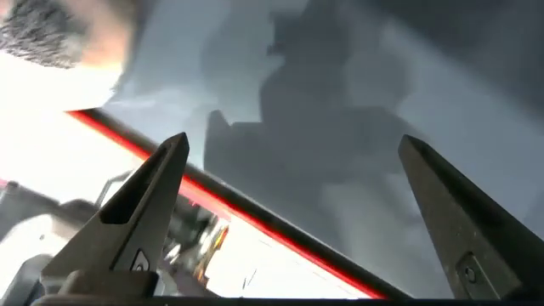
Q1. Is pixel 434,280 nearer than 20 inches to the camera or not? True or false?
A1. true

Q2. What depth would a depth sensor at the camera report for pixel 226,162 (inches)? Digits only.
A2. 7.0

Q3. Give me the depth of pixel 156,36. (in inches) Digits only.
A3. 6.8

Q4. Give me the range from the camera to pixel 257,187. (in inches) Digits only.
A4. 7.1

Q5. Find the distance between pixel 298,211 and the camera. (in inches) Digits only.
A5. 7.1

Q6. What distance is pixel 418,79 from the camera at (inches)? Digits only.
A6. 6.9

